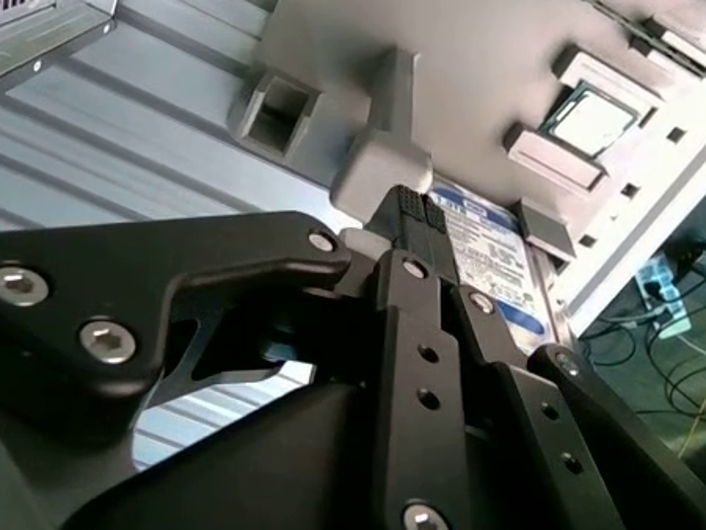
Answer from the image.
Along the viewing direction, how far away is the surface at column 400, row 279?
around 11.7 cm
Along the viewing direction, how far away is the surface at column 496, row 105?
around 33.7 cm
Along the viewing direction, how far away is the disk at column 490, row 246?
around 31.6 cm
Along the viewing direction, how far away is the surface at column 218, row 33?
around 33.5 cm
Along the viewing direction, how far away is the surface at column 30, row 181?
around 39.3 cm
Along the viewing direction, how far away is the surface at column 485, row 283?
around 28.4 cm
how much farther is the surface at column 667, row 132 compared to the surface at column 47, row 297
around 26.5 cm
